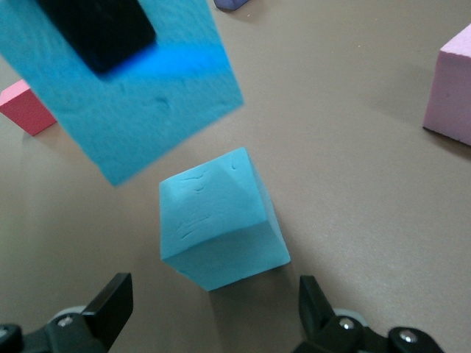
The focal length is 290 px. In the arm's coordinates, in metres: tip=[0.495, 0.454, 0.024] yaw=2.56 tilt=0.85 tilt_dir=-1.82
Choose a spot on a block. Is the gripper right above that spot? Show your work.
Block: at (221, 238)
Spot straight below the gripper: (239, 297)
Offset right in the picture ~ 0.011 m (measured in the arm's xy plane; from this camera angle, the point appears left of the landing spot)
Offset up in the picture ~ 0.014 m
Picture right, in the arm's axes = (cos(yaw), sin(yaw)) = (cos(2.56), sin(2.56)) = (-0.836, 0.549)
Picture up, in the arm's axes = (-sin(yaw), cos(yaw)) = (-0.549, -0.836)
Move = offset right * picture right + offset up * picture up = 0.011 * (-0.836, 0.549) + 0.014 * (-0.549, -0.836) = (-0.017, -0.006) m
Goal = tip + move = (0.495, 0.454) + (-0.017, -0.006) = (0.478, 0.448) m
Length of the move = sqrt((-0.017)**2 + (-0.006)**2) = 0.018 m
Lined up (within 0.02 m)? 0.018 < 0.02, so yes
